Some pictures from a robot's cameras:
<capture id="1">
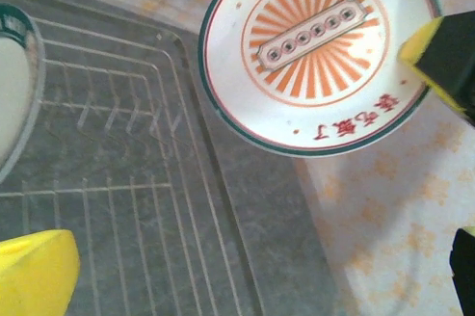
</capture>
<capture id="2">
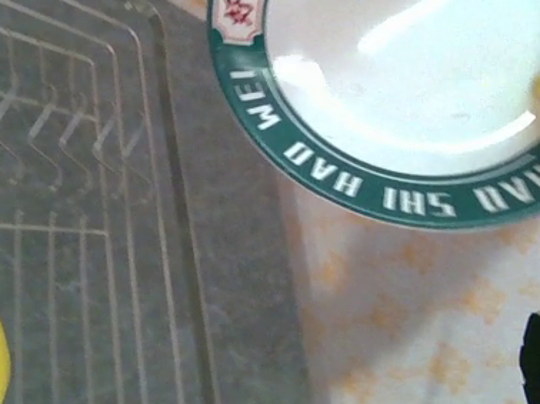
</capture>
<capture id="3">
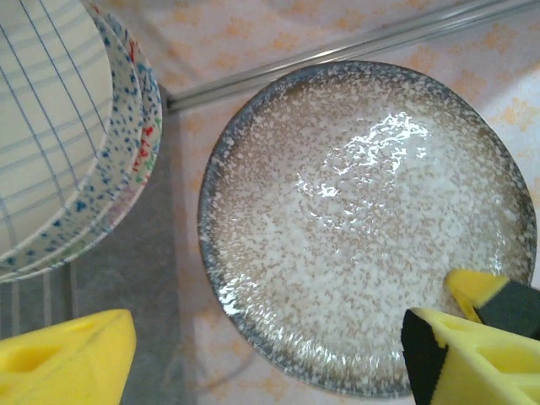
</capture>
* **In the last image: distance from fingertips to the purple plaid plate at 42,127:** 22.0 cm.
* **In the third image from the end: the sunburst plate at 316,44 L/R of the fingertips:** Right.
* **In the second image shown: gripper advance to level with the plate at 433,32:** 17.0 cm.
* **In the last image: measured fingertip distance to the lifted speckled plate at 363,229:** 19.7 cm.
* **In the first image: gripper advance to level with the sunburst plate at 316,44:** 21.5 cm.
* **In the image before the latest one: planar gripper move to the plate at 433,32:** 7.4 cm to the right, 0.6 cm up.
